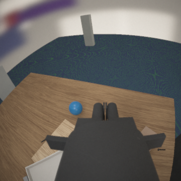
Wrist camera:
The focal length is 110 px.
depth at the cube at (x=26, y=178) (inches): 10
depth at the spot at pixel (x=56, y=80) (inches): 26
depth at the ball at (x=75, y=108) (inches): 16
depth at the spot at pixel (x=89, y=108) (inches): 18
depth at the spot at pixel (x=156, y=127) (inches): 13
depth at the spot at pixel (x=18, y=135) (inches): 16
